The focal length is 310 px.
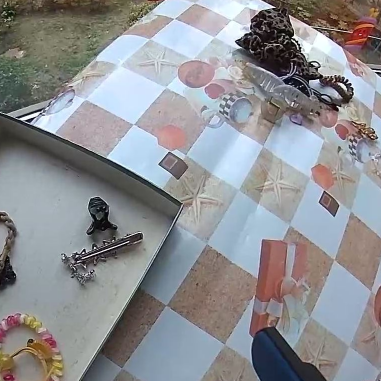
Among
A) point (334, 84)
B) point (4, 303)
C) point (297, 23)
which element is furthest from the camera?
point (297, 23)

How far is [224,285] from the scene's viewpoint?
27.3cm

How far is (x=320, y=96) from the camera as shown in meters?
0.40

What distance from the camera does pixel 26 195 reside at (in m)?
0.27

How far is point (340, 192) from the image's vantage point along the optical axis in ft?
1.12

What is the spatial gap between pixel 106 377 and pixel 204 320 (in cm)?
10.1

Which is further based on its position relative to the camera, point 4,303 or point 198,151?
point 198,151

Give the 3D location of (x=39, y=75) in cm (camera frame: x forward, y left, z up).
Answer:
(111.7, 59.2, 50.8)

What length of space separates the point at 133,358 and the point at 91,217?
133 mm

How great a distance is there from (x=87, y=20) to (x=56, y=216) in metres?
1.41

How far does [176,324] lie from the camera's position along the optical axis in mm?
250

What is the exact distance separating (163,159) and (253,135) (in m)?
0.11

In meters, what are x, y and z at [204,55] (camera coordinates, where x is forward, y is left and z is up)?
(0.385, -0.026, 0.180)

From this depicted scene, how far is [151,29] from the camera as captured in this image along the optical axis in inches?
15.52

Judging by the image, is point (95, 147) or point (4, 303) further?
point (95, 147)

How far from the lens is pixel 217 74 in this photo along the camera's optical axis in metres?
0.38

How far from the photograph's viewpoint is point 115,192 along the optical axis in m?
0.28
